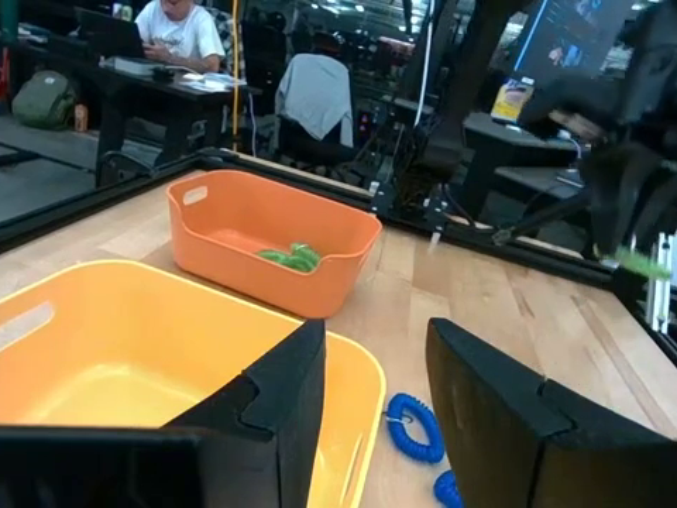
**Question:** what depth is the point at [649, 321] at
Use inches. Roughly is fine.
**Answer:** 25 in.

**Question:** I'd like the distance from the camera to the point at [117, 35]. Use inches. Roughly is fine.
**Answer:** 64 in.

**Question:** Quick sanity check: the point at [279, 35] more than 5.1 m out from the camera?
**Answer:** No.

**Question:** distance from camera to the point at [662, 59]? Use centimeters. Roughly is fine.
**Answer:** 34 cm.

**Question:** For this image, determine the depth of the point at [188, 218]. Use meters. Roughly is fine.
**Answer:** 0.51 m.

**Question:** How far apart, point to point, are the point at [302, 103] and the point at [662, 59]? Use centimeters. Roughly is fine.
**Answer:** 227 cm.

